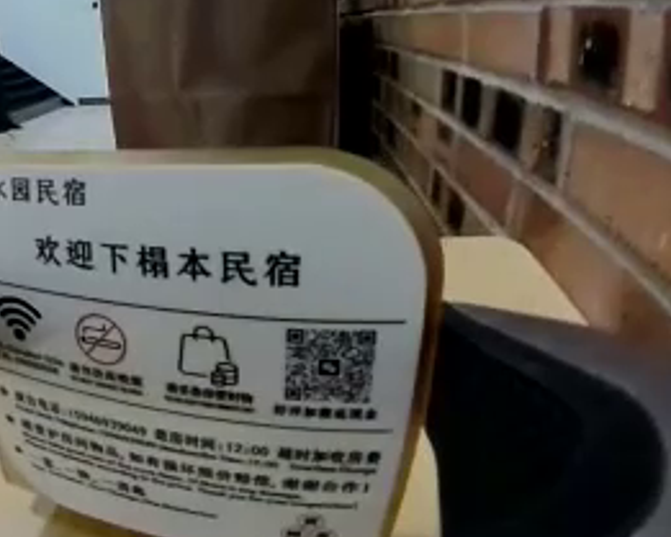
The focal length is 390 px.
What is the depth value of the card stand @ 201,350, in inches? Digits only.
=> 3.3
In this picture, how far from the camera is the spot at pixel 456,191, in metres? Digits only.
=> 0.420
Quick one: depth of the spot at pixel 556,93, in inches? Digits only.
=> 9.1
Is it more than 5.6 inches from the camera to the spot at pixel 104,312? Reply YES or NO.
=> NO.
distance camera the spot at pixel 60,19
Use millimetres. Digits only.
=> 3141
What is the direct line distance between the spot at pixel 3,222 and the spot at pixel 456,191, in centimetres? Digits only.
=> 41.1
